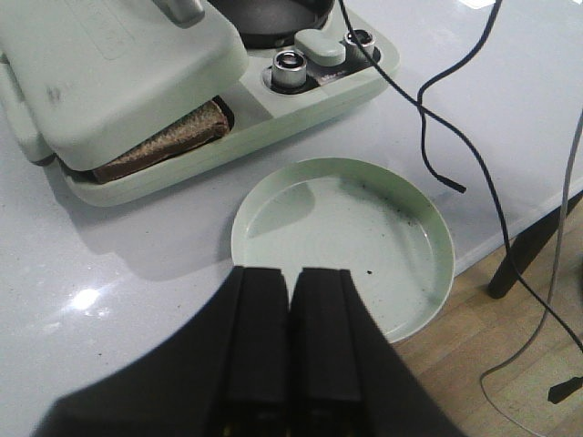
- Find the distance between the surface at (436, 389) and the surface at (107, 288). [cm] Return JSON.
- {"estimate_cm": 94.9}
- Distance of the surface at (233, 98) relative to the surface at (21, 256)? [cm] Return JSON.
- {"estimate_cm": 22.2}
- In three-dimensional space, how far apart are the surface at (509, 402) and the surface at (479, 309)? [cm] Return JSON.
- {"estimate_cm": 23.7}
